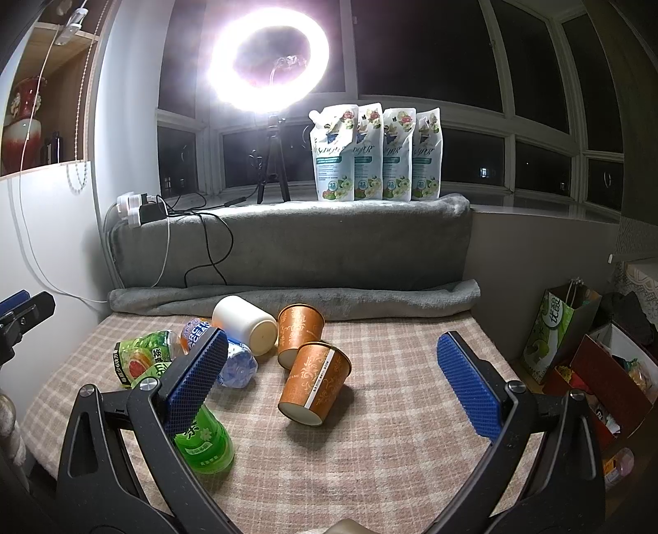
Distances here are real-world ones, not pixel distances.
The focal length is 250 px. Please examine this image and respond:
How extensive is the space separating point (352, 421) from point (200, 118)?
1338 mm

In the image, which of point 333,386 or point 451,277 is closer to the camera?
point 333,386

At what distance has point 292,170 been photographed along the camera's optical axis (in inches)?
47.31

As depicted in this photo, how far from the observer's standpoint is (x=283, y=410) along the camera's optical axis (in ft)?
0.797

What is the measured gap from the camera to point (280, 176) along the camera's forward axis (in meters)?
0.514

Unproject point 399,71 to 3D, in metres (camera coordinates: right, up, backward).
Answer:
(0.346, 0.934, -0.965)

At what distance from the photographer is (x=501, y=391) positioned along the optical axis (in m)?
0.060

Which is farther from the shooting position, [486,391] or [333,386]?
[333,386]

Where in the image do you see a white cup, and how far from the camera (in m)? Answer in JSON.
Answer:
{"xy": [246, 325], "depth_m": 0.340}

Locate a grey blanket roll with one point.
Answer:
(286,299)

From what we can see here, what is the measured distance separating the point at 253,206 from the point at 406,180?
0.334 metres

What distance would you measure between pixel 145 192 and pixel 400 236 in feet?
2.573

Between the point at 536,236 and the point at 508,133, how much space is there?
1006 millimetres

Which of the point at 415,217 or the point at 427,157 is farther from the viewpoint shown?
the point at 427,157

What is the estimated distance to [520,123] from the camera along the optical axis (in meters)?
0.973

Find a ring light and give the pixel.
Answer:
(267, 62)

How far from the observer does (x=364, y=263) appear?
0.469 m

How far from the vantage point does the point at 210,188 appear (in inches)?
44.96

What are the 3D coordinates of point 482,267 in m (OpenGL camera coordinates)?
(0.321, -0.016, -0.466)

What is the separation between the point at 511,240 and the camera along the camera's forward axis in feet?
1.459
